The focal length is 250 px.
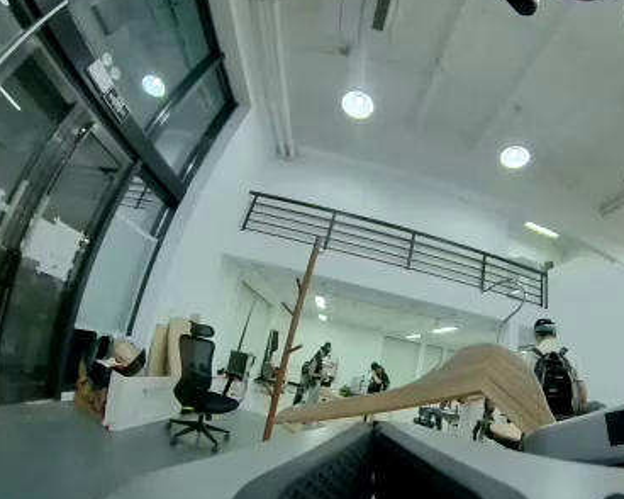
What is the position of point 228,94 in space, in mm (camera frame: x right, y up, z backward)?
(-1473, 2620, -4196)

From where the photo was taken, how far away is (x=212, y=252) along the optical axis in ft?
14.373

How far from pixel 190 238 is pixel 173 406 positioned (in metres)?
2.238

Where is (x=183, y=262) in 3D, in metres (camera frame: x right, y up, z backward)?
(-1.825, -0.137, -3.633)

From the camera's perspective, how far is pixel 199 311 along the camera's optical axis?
420.9 centimetres

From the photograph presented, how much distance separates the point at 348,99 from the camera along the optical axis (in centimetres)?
417.5

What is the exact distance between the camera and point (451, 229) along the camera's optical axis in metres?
4.789

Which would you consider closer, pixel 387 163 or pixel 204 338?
pixel 204 338

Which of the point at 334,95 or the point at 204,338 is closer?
the point at 204,338

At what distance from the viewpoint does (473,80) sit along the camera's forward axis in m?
3.405

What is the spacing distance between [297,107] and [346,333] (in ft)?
20.390

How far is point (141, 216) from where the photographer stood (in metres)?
3.136

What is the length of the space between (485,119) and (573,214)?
3.479m

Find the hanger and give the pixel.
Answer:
[460, 377]

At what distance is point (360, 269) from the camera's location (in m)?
4.494

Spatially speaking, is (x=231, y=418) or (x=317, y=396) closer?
(x=231, y=418)

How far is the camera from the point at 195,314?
4091mm

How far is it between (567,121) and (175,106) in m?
5.997
